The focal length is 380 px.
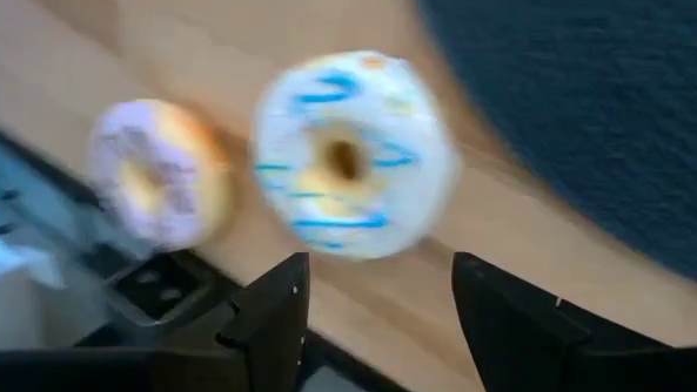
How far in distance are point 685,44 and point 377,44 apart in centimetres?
9.6

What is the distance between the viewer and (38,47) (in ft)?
0.761

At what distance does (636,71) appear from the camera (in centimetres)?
11.9

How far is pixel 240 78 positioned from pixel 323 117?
0.065 meters

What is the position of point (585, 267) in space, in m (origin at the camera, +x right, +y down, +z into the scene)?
(0.093, 0.028, 0.148)

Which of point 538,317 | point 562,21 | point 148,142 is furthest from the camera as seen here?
point 148,142

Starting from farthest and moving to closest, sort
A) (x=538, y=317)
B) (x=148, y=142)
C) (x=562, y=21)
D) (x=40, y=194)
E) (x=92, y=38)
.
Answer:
(x=40, y=194) → (x=92, y=38) → (x=148, y=142) → (x=562, y=21) → (x=538, y=317)

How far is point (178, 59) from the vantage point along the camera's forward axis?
192mm

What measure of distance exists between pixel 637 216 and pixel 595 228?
14 millimetres

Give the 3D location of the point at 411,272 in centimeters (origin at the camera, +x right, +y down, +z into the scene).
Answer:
(3.0, 3.7, 18.3)

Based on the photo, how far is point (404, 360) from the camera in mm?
207

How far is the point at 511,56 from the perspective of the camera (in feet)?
0.431

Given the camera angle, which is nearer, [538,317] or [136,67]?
[538,317]

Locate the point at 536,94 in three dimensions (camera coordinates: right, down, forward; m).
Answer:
(0.065, -0.035, 0.132)

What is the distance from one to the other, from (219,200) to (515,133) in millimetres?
142

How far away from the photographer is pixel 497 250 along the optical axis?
0.161 m

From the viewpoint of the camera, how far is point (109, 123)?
0.193 metres

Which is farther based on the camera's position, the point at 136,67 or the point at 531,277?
the point at 136,67

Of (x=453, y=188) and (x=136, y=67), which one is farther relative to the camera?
(x=136, y=67)

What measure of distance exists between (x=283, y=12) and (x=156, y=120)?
3.33 inches

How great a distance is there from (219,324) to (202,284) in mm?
187

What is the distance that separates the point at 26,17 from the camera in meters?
0.226

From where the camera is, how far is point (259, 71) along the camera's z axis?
6.89 inches
